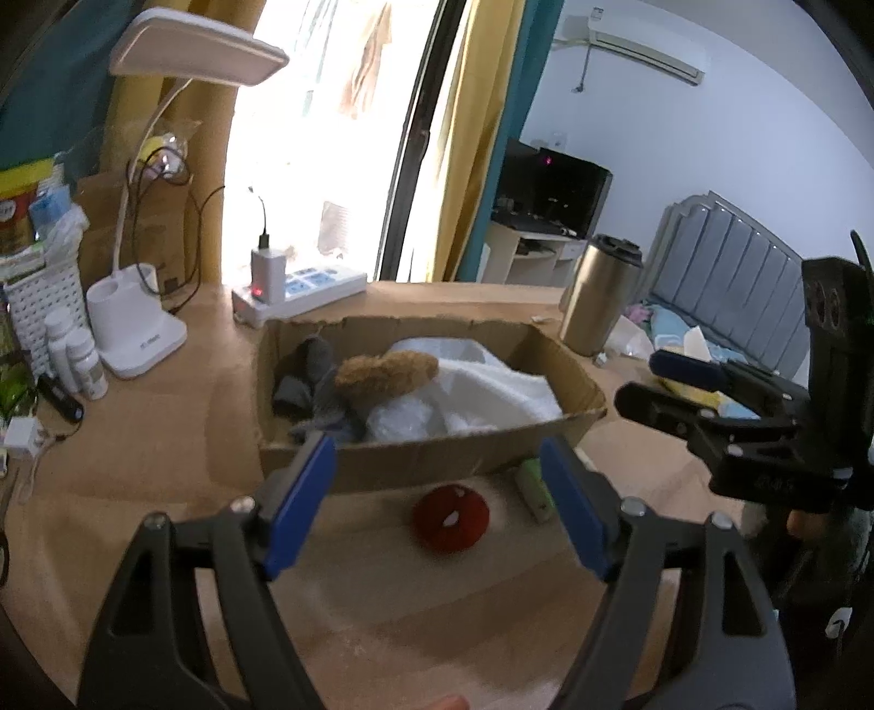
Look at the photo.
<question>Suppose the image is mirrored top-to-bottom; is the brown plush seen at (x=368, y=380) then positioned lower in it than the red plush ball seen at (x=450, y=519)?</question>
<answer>yes</answer>
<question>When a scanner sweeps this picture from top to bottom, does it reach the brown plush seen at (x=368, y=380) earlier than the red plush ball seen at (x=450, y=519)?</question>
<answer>yes</answer>
